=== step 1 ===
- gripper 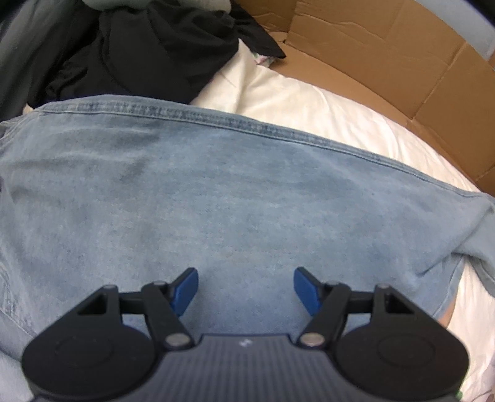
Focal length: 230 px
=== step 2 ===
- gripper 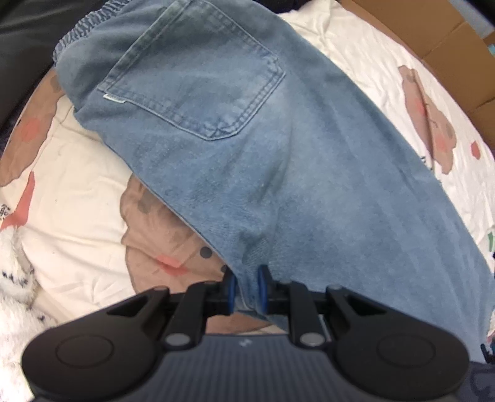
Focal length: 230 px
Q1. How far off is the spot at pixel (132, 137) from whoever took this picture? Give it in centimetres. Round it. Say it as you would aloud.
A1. Eighteen centimetres

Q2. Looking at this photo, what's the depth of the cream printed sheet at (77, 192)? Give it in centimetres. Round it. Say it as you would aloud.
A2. Nineteen centimetres

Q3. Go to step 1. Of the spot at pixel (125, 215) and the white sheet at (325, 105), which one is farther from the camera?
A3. The white sheet at (325, 105)

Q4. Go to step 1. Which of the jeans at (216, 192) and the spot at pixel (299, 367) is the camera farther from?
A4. The jeans at (216, 192)

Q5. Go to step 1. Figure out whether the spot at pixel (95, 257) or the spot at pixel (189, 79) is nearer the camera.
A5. The spot at pixel (95, 257)

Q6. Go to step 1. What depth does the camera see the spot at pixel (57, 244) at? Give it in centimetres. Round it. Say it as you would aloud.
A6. Fifteen centimetres

